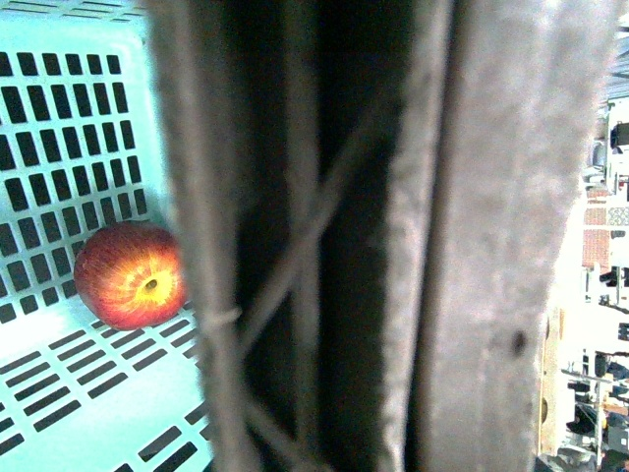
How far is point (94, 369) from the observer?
0.845 ft

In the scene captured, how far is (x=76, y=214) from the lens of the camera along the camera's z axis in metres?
0.27

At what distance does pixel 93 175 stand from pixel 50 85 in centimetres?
6.1

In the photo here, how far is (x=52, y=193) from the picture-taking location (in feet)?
0.84

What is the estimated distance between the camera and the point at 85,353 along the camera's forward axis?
0.877 ft

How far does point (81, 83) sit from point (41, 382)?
0.636 feet

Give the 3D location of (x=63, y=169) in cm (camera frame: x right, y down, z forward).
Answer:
(-16.6, -4.7, 25.7)

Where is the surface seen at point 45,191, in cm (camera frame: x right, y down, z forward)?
(-17.4, -3.2, 25.2)

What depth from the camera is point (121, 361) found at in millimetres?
263

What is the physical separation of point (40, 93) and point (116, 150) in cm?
5.6

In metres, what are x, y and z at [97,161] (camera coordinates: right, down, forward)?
(-0.151, -0.055, 0.272)

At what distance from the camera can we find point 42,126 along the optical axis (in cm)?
24.2

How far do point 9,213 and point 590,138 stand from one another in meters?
0.29

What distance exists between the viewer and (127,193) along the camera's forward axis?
29.3cm

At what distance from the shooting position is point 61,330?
0.902ft

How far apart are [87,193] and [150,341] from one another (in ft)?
0.37

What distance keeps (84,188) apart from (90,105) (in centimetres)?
5.6

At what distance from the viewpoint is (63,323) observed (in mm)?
275
